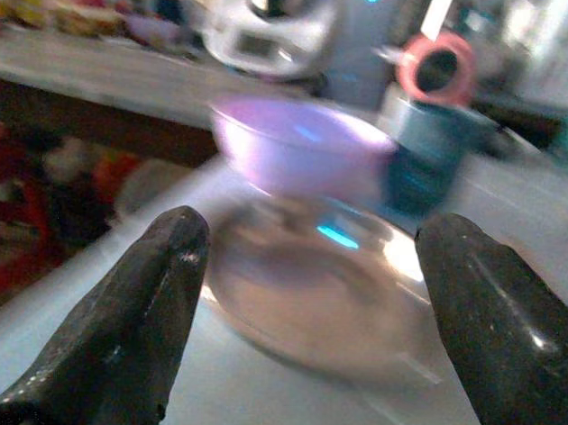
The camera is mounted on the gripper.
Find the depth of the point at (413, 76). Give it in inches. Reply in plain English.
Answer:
Along the camera's viewing axis, the point at (413, 76) is 26.4 inches out.
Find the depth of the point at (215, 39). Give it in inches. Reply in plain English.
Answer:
Along the camera's viewing axis, the point at (215, 39) is 33.1 inches out.
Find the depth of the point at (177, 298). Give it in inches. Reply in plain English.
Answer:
Along the camera's viewing axis, the point at (177, 298) is 2.9 inches out.
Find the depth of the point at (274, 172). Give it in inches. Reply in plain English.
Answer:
Along the camera's viewing axis, the point at (274, 172) is 10.5 inches out.
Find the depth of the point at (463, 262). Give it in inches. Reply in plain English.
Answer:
Along the camera's viewing axis, the point at (463, 262) is 3.0 inches out.
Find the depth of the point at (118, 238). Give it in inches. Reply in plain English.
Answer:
Along the camera's viewing axis, the point at (118, 238) is 9.3 inches out.
